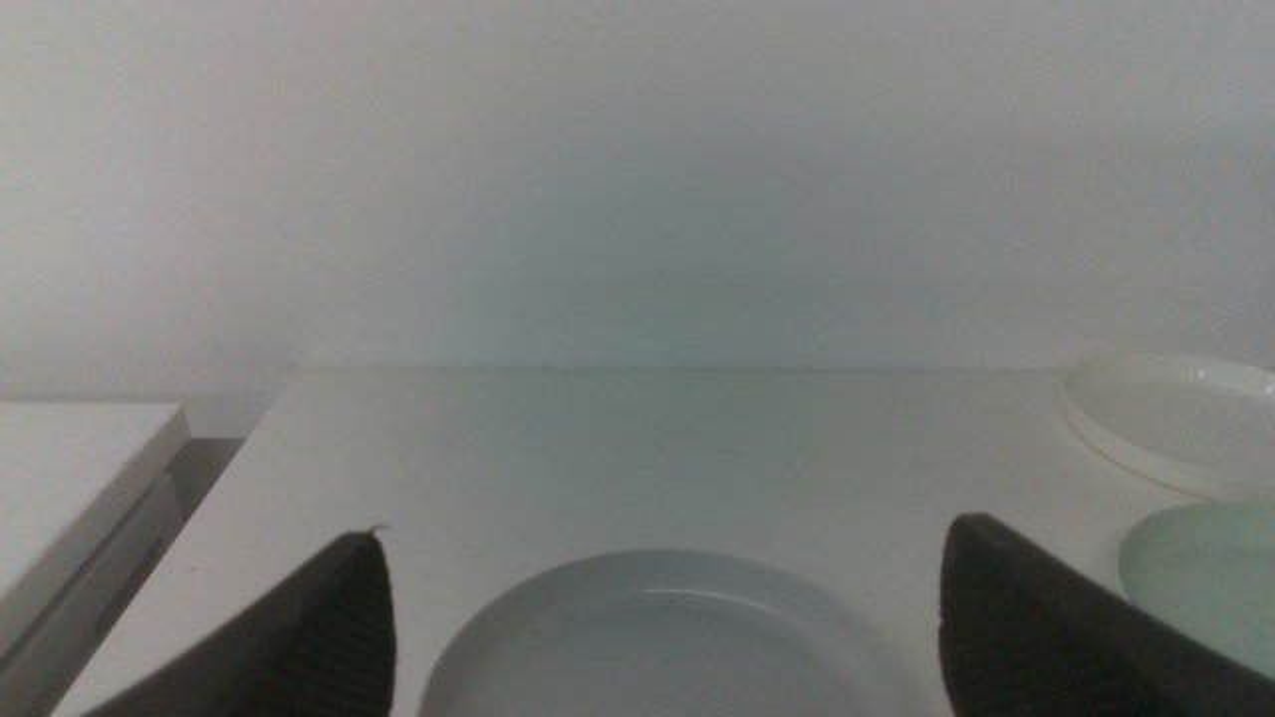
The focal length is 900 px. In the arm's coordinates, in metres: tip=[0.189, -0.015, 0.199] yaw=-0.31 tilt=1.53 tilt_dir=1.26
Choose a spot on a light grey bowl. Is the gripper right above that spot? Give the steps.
Light grey bowl: at (668, 638)
Going straight down, the gripper lands: below the image
Gap right in the image ≈ 0.017 m
Gap up in the image ≈ 0.207 m
Image right, in the arm's axes = (cos(yaw), sin(yaw)) = (cos(-0.31), sin(-0.31)) = (0.952, -0.305)
Image up, in the arm's axes = (-sin(yaw), cos(yaw)) = (0.305, 0.952)
Move = gap right · image right + gap up · image up = 0.017 · (0.952, -0.305) + 0.207 · (0.305, 0.952) = (0.079, 0.192) m
New position = tip + move = (0.189, -0.015) + (0.079, 0.192) = (0.268, 0.177) m
Distance to move = √(0.079² + 0.192²) = 0.208 m
Lined up (within 0.02 m)? 0.208 ≥ 0.02, so no
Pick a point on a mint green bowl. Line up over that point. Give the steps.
Mint green bowl: at (1202, 574)
Going straight down, the gripper lands: below the image
Gap right in the image ≈ 0.274 m
Gap up in the image ≈ 0.252 m
Image right, in the arm's axes = (cos(yaw), sin(yaw)) = (cos(-0.31), sin(-0.31)) = (0.952, -0.305)
Image up, in the arm's axes = (-sin(yaw), cos(yaw)) = (0.305, 0.952)
Move = gap right · image right + gap up · image up = 0.274 · (0.952, -0.305) + 0.252 · (0.305, 0.952) = (0.338, 0.156) m
New position = tip + move = (0.189, -0.015) + (0.338, 0.156) = (0.527, 0.141) m
Distance to move = √(0.338² + 0.156²) = 0.372 m
Already lined up (within 0.02 m)? 0.372 ≥ 0.02, so no
